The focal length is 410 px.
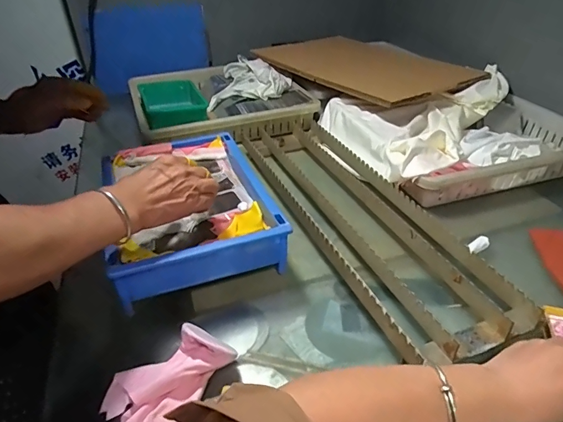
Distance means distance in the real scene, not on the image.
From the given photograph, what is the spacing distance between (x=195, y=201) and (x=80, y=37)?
84.3 cm

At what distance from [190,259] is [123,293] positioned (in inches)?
3.30

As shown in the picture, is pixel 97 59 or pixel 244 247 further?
pixel 97 59

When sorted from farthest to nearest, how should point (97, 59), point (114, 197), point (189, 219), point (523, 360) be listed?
1. point (97, 59)
2. point (189, 219)
3. point (114, 197)
4. point (523, 360)

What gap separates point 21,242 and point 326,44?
1.166m

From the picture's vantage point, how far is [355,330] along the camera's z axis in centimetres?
49.3

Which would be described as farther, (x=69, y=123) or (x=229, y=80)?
(x=69, y=123)

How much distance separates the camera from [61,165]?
1406 mm

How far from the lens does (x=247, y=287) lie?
55.2cm

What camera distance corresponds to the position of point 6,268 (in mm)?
294

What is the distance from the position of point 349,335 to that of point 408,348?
94mm

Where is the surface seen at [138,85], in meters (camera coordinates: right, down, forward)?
(-0.358, -0.315, 1.037)

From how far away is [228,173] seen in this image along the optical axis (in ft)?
2.200

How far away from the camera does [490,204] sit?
72.4 centimetres

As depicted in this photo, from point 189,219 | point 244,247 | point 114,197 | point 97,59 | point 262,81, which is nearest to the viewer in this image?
point 114,197

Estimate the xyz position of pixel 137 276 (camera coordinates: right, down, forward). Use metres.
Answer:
(-0.160, 0.072, 0.458)

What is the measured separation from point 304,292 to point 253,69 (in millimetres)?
728

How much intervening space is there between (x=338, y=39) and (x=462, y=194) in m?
0.797

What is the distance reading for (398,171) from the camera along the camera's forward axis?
67.0 centimetres

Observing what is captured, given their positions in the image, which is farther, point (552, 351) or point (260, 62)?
point (260, 62)

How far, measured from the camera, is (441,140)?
0.699 meters

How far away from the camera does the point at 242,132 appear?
0.902m

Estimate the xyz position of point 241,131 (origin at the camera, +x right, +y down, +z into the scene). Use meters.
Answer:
(-0.086, -0.172, 0.899)
